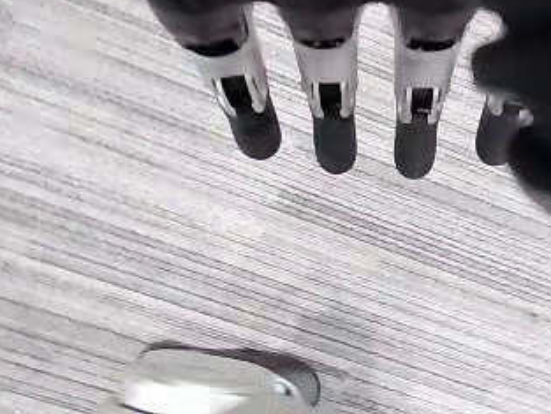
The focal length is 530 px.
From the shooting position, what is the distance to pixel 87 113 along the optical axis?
0.61 m

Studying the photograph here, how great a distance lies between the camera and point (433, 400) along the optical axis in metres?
0.55

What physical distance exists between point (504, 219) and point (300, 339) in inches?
10.55

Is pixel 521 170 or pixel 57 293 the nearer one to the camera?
pixel 521 170

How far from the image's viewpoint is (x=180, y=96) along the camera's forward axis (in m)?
0.60

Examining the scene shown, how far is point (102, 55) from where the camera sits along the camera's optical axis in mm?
614

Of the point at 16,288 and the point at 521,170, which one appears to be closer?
the point at 521,170

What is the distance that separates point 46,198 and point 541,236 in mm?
524

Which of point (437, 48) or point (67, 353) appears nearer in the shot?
point (437, 48)

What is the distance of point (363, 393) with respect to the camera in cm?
55.6

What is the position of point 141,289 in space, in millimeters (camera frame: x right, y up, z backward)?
(-132, -86, -578)

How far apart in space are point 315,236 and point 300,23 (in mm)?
451

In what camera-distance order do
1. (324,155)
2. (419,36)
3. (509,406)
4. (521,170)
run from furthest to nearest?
1. (509,406)
2. (324,155)
3. (419,36)
4. (521,170)

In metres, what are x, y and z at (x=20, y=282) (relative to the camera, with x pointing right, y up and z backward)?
(-0.243, -0.078, -0.583)

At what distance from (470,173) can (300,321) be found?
0.25 meters

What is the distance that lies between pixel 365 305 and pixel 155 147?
269mm

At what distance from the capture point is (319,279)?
1.882ft

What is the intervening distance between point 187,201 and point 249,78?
1.433ft

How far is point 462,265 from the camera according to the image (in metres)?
0.57

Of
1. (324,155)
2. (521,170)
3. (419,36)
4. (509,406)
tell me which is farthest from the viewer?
(509,406)

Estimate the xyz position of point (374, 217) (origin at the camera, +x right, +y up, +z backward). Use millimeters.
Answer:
(107, -10, -581)

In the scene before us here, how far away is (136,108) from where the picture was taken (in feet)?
1.98

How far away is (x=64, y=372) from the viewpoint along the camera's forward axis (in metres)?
0.57
